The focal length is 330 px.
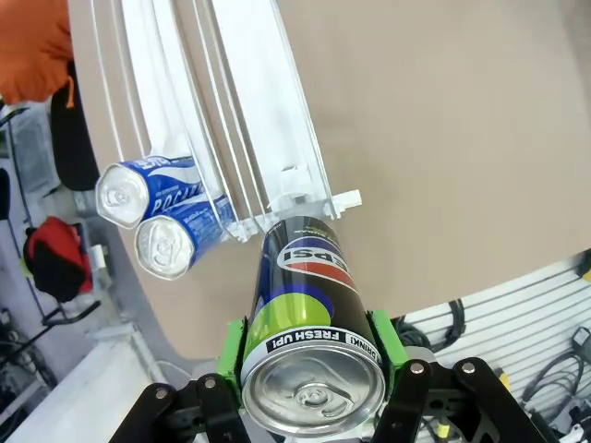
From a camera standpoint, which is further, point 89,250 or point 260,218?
point 89,250

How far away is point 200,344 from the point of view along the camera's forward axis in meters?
0.434

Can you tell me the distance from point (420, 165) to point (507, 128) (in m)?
0.124

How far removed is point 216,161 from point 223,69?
10.5 cm

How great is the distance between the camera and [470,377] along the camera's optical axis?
9.2cm

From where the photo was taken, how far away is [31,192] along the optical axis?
4.022 feet

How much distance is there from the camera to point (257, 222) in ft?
1.235

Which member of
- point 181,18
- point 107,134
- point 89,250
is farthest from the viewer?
point 89,250

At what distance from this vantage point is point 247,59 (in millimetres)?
325

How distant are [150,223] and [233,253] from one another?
16.1cm

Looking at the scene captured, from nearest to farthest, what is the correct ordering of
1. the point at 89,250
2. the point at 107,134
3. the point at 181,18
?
1. the point at 181,18
2. the point at 107,134
3. the point at 89,250

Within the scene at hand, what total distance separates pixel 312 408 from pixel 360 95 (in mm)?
316

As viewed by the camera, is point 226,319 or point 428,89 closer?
point 428,89

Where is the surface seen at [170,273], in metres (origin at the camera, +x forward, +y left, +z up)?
(0.249, 0.104, -0.028)

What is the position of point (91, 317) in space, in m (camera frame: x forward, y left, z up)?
(1.547, 1.150, -0.434)

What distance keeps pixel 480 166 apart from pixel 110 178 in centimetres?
37.9

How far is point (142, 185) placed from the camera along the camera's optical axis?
23.2cm

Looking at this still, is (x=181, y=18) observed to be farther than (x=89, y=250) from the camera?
No

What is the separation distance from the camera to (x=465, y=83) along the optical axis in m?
0.321

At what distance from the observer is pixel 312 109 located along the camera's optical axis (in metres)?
0.342

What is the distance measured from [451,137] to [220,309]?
1.149ft

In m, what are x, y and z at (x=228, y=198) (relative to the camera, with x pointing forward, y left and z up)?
(0.365, 0.082, 0.044)

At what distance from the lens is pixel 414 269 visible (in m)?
0.386
